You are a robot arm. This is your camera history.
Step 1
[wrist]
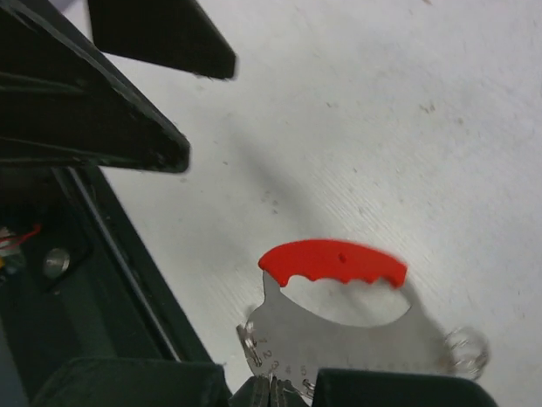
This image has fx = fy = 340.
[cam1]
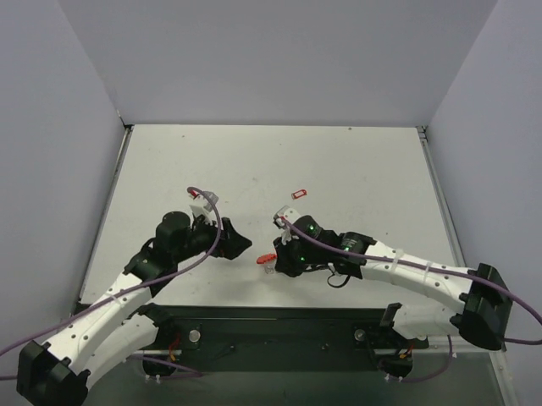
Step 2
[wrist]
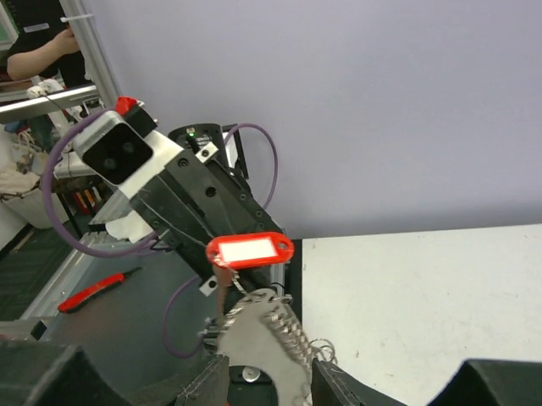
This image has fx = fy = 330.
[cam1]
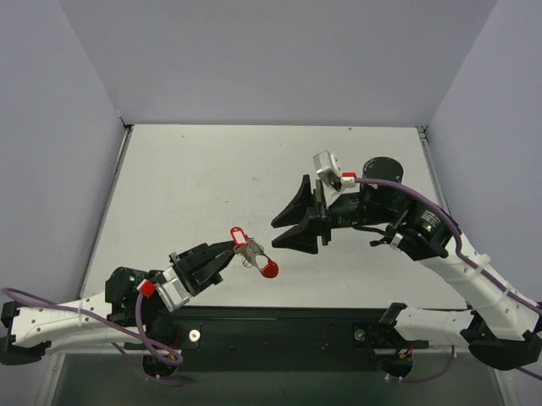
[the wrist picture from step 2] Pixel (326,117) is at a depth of 0.64 m.
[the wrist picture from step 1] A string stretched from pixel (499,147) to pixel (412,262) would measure 0.10 m.
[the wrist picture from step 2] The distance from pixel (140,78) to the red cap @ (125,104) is 0.40 m.
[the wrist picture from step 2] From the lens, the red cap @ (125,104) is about 0.25 m away.
